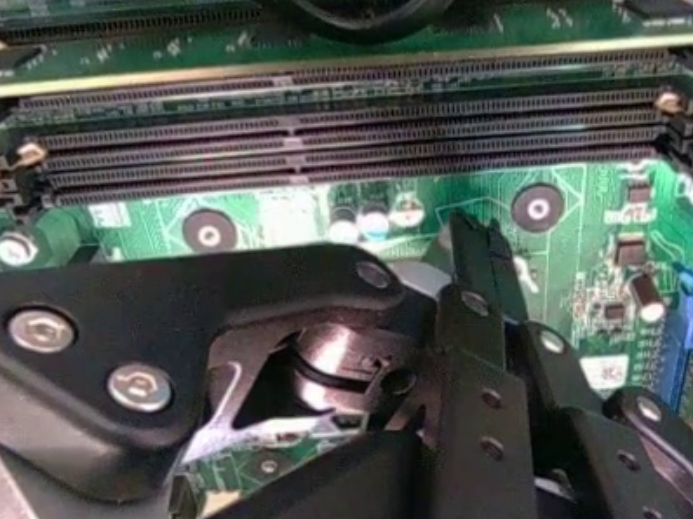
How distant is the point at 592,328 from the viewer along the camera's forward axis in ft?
0.557

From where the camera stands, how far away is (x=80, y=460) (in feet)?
0.229

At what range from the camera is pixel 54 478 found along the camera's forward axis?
72 mm

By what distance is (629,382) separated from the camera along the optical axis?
178mm

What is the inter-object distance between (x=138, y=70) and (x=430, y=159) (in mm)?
61

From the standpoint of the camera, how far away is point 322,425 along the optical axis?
0.109m

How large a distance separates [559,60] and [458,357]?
6.7 cm

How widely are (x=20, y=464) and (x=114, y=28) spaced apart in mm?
87

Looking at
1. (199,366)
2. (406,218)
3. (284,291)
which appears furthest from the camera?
(406,218)

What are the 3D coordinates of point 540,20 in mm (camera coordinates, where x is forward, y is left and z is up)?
(113, -32, 39)

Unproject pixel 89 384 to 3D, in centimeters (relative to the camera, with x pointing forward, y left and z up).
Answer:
(7.2, 2.6, -1.3)

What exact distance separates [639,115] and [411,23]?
61 mm

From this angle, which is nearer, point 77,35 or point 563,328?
point 77,35

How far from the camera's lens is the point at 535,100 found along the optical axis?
0.443ft

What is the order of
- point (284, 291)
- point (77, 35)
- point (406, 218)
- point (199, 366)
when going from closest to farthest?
point (199, 366) < point (284, 291) < point (77, 35) < point (406, 218)

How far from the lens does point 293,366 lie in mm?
111

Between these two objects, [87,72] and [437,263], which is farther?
[437,263]

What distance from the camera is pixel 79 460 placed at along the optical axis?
0.229 feet

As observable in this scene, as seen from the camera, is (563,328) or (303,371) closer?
(303,371)

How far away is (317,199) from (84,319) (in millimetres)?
82

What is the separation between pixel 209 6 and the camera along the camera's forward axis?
134 mm

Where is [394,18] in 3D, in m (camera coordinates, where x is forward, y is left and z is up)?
(0.100, -0.007, 0.034)

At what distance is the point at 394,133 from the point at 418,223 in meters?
0.025
